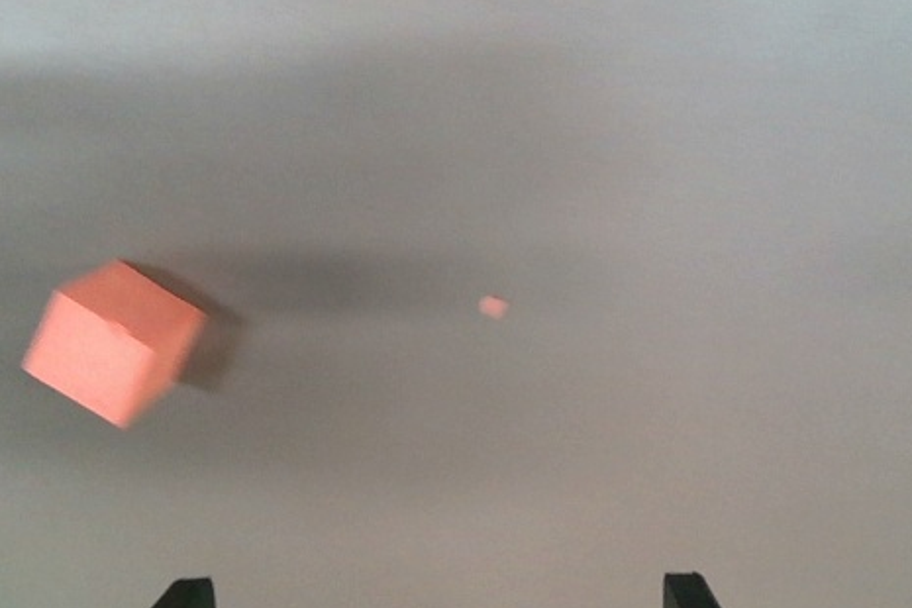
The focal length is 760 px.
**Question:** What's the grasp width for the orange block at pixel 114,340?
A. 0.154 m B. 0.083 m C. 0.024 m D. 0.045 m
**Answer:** B

